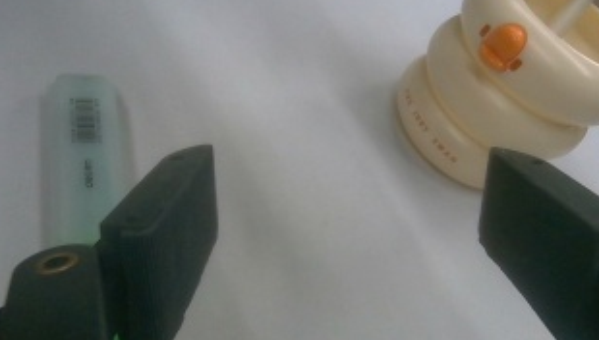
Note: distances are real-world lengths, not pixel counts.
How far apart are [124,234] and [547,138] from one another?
0.213m

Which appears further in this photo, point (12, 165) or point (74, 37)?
point (74, 37)

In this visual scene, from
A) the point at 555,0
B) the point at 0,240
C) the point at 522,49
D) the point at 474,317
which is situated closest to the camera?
the point at 0,240

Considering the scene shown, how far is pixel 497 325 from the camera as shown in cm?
20.9

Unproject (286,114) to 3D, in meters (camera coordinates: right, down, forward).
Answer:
(-0.007, -0.031, 0.232)

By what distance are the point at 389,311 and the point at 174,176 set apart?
0.462 ft

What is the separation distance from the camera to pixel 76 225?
5.74 inches

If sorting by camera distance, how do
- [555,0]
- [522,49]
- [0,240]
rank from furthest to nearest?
[555,0] → [522,49] → [0,240]

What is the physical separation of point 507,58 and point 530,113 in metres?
0.034

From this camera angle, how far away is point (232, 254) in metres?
0.178

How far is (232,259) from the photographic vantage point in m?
0.177

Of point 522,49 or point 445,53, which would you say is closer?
point 522,49

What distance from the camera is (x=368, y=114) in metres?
0.258

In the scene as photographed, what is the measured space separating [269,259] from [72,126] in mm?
96

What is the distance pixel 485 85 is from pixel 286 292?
0.137m

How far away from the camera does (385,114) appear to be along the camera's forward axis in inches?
10.37

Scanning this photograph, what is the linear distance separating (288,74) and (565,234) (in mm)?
198

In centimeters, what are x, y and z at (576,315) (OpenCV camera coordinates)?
(4.7, 2.5, 7.1)

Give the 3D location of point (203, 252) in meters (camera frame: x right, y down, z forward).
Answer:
(-0.020, 0.017, 0.090)

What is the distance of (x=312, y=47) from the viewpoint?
0.896 feet

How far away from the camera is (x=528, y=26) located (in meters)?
0.183

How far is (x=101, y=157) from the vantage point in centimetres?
16.2

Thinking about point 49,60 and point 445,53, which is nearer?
point 49,60
